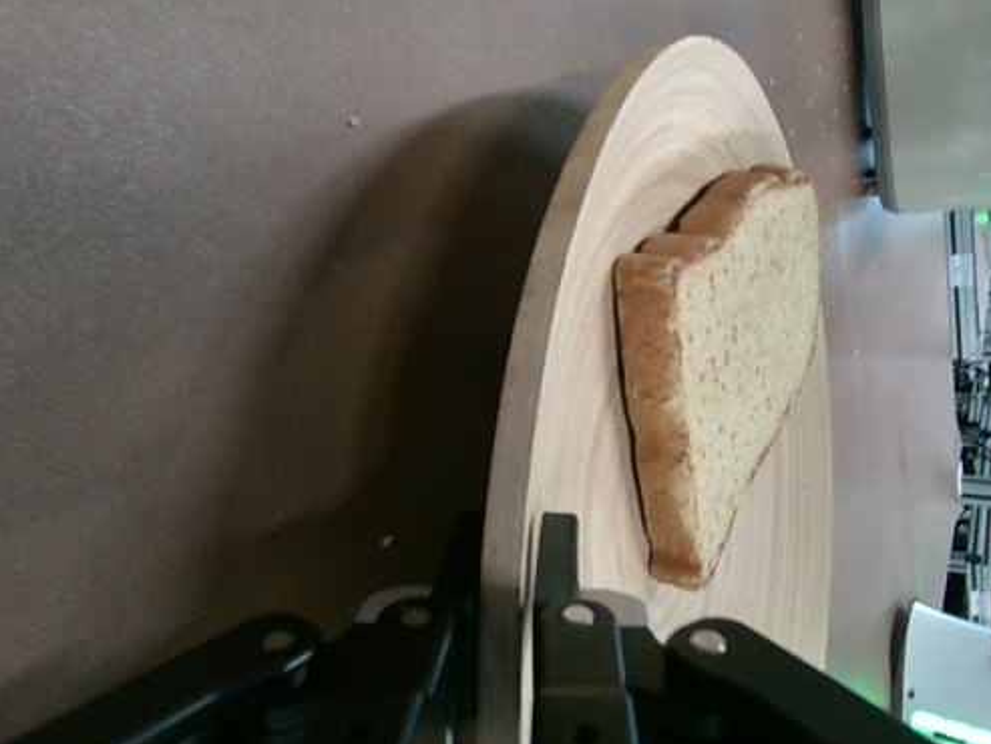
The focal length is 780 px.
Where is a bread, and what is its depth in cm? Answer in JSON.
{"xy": [722, 356], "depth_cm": 24.1}
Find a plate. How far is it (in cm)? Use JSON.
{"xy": [581, 326], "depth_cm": 19.6}
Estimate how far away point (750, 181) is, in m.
0.267
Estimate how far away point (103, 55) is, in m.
0.129
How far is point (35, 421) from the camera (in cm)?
11.9
